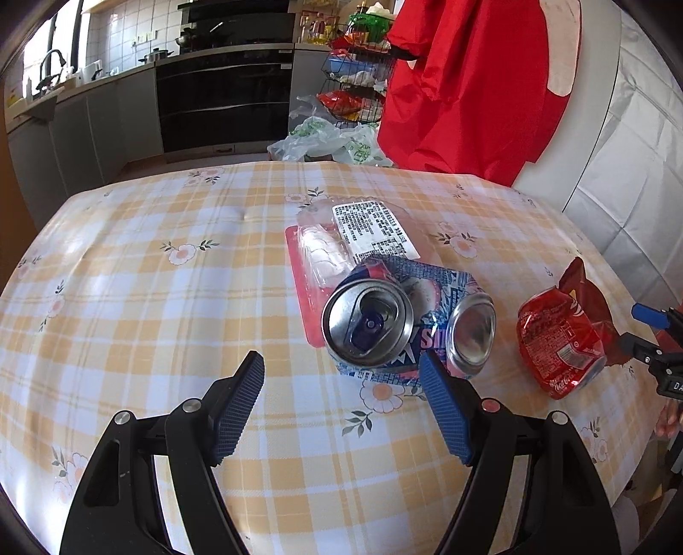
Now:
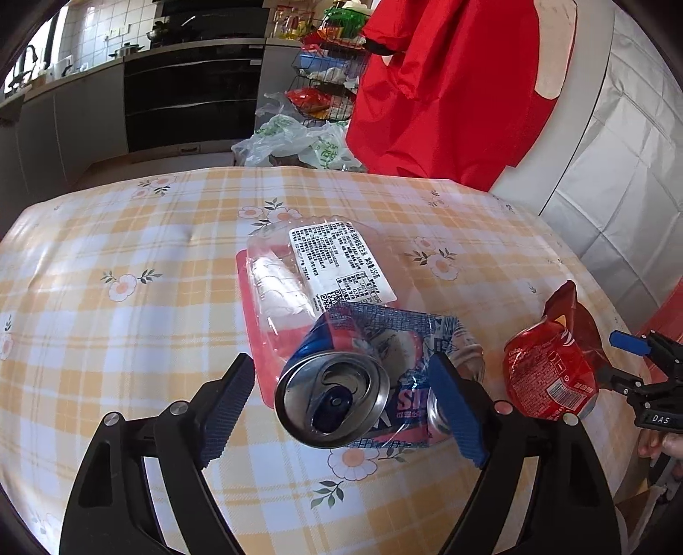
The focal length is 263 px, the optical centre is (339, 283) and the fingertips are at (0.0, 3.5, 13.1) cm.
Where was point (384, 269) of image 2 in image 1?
[410, 237]
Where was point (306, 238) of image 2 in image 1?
[346, 213]
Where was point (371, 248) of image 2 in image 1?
[400, 221]
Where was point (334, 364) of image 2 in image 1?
[370, 292]
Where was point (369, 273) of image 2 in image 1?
[398, 239]
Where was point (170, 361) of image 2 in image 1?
[227, 309]
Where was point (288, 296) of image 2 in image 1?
[332, 254]
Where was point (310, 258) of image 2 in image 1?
[350, 228]
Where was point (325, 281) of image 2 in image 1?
[362, 244]
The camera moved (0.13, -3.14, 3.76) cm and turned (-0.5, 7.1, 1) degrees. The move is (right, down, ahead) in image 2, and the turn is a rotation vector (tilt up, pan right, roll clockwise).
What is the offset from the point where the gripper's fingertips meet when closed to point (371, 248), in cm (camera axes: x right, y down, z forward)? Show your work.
Same point in image 1: (400, 221)
Lens distortion: too large to triangulate
Estimated depth ≈ 18.5 cm
Right of the camera = (x − centre x) × depth / focal length = (371 − 339) × 18.5 / 263 = 2.3 cm
Down from the camera = (y − centre y) × depth / focal length = (248 − 283) × 18.5 / 263 = -2.5 cm
Offset = (right, down, depth) − fingertips = (2.3, -2.5, 18.5) − (0.0, 3.5, 13.1) = (2.3, -6.0, 5.4) cm
Between the fingers? no
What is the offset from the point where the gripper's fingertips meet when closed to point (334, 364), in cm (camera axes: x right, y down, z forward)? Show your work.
Same point in image 1: (370, 292)
Lens distortion: small
With the camera's turn undone = (370, 292) rotated by (0.5, -7.1, -1) degrees = (337, 289)
Disparity in y = 289 − 364 = -75 px
Pixels from centre = 289 − 283 = 6 px
Depth = (focal length × move down − pixels from centre × move ahead) / disparity = (263 × (-3.14) − 6 × 3.76) / (-75) = (-825.82 − 22.56) / (-75) = -848.38 / (-75) = 11.3 cm
Right of the camera = (x − centre x) × depth / focal length = (334 − 339) × 11.3 / 263 = -0.2 cm
Down from the camera = (y − centre y) × depth / focal length = (364 − 283) × 11.3 / 263 = 3.5 cm
Offset = (right, down, depth) − fingertips = (-0.2, 3.5, 11.3) − (0.0, 3.5, 13.1) = (-0.2, 0.0, -1.8) cm
Between the fingers? yes
